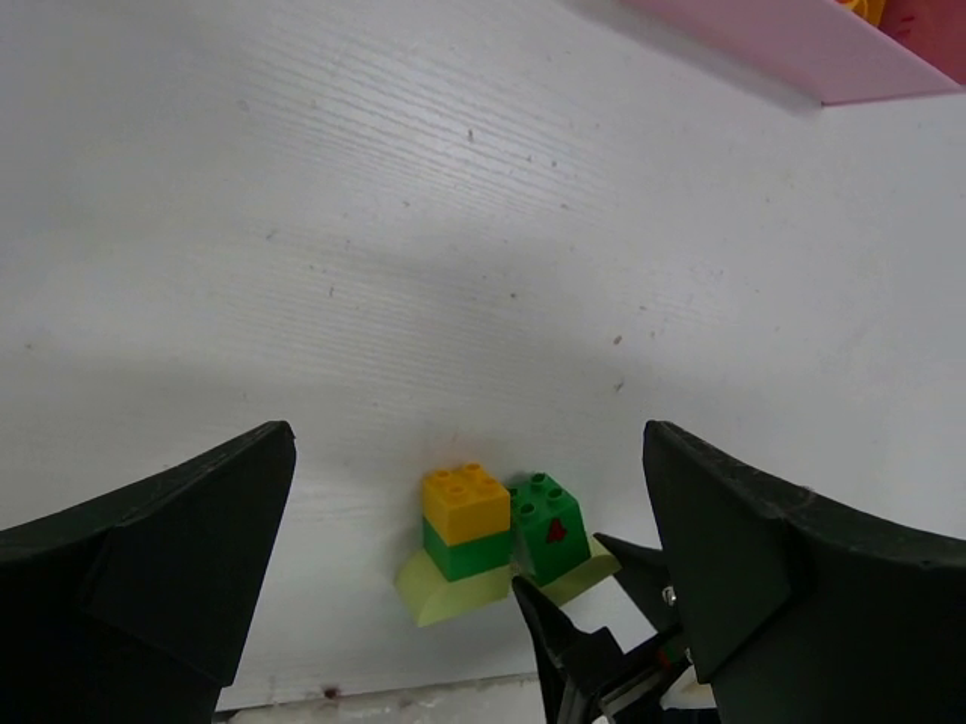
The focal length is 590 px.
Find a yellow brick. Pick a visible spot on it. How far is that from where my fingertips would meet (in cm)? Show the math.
Where the fingertips would meet: pixel (464, 434), depth ≈ 14.9 cm
Yellow brick: pixel (464, 501), depth ≈ 26.4 cm
Ahead = object depth − fingertip depth = 26.4 − 14.9 = 11.5 cm
Right of the fingertips ≈ -0.5 cm
Down from the fingertips ≈ 4.2 cm
Total distance = √(ahead² + right² + down²) = √(11.5² + (-0.5)² + 4.2²) = 12.3 cm
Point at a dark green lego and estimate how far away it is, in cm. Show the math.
Position in the image: (545, 512)
Edge pixels: (533, 474), (559, 576)
Span in pixels = √((559 − 533)² + (576 − 474)²) = 105 px
Actual span ≈ 5.1 cm
Depth = focal length × actual span ÷ span in pixels = 590 × 5.1 ÷ 105 = 28.7 cm
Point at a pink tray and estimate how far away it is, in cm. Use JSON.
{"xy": [812, 44], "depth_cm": 26.6}
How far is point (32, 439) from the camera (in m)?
0.205
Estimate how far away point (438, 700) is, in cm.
32.3
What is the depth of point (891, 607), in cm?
5.9
